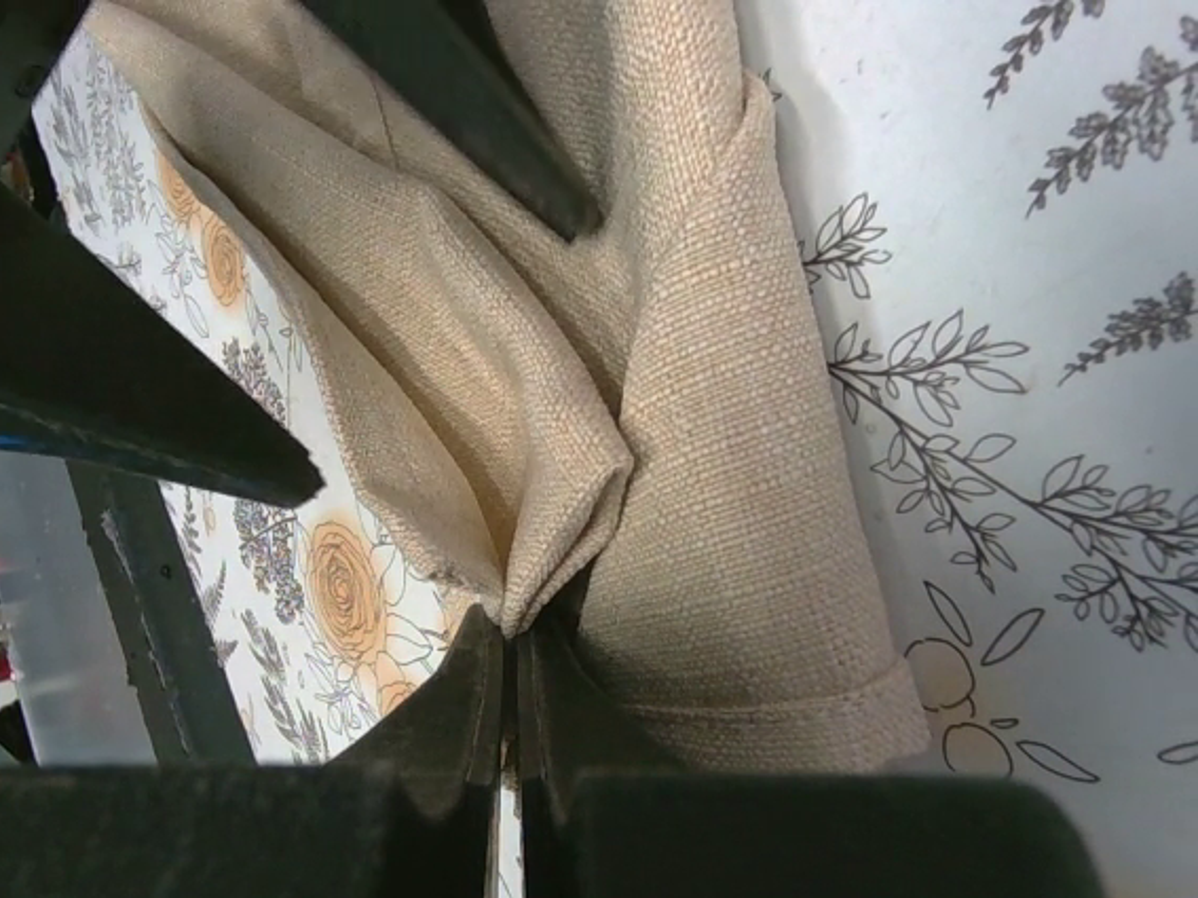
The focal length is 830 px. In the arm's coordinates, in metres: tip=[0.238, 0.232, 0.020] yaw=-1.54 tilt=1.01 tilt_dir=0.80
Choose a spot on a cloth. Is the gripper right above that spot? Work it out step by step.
Cloth: pixel (518, 379)
Spot straight below the gripper: (556, 610)
Gap right in the picture ~ 0.013 m (measured in the arm's xy plane; from this camera angle, the point appears left of the landing spot)
Gap up in the picture ~ 0.044 m
Picture right, in the arm's axes = (cos(yaw), sin(yaw)) = (cos(-1.54), sin(-1.54)) = (0.031, -1.000)
Picture up, in the arm's axes = (-sin(yaw), cos(yaw)) = (1.000, 0.031)
Move = gap right * picture right + gap up * picture up = 0.013 * (0.031, -1.000) + 0.044 * (1.000, 0.031) = (0.044, -0.012) m
Goal = tip + move = (0.238, 0.232) + (0.044, -0.012) = (0.282, 0.220) m
Length of the move = sqrt(0.044**2 + (-0.012)**2) = 0.046 m
Lined up (within 0.02 m)? 0.046 >= 0.02, so no
